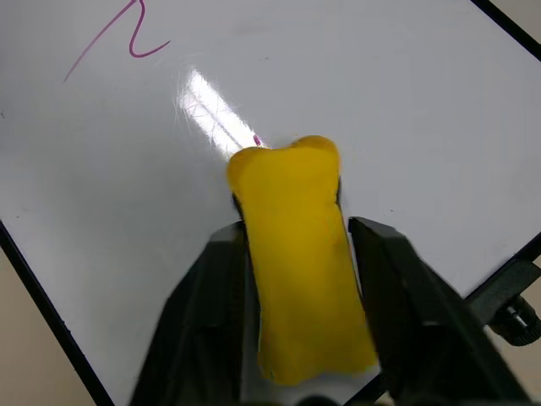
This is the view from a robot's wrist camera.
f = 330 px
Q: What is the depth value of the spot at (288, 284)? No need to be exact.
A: Close to 10 cm.
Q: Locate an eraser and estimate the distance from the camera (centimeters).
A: (301, 255), 10 cm
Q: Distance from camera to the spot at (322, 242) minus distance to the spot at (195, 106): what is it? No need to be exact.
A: Looks like -4 cm.
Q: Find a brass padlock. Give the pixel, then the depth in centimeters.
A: I can't spot any brass padlock.
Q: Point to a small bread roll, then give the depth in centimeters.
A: I'd need a view that shows the small bread roll, and this one doesn't.
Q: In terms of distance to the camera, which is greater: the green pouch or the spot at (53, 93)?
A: I don't see the green pouch anywhere in the frame.
